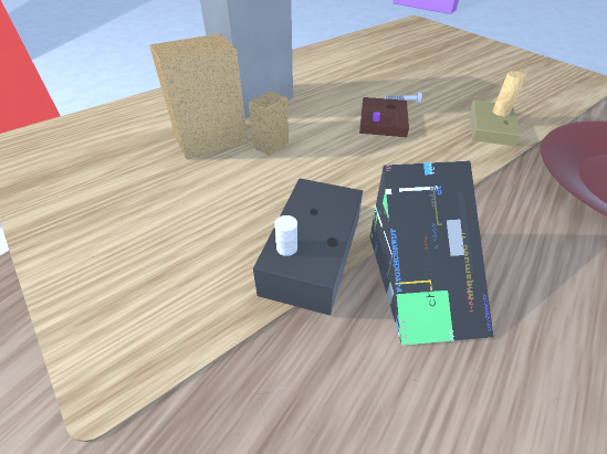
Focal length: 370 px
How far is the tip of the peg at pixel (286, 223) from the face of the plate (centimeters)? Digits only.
2.3
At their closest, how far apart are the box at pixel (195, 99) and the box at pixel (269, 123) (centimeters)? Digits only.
1.1
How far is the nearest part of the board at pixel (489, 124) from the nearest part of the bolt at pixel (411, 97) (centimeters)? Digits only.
5.7
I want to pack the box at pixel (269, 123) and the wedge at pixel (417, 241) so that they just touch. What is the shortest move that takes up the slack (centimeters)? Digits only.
13.9
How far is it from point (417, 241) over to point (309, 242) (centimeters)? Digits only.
7.0
